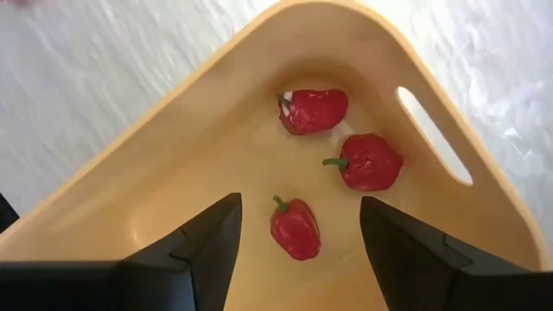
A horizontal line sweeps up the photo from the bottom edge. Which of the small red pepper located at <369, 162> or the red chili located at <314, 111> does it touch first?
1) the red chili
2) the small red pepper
2
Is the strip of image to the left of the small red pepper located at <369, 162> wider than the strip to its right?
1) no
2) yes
2
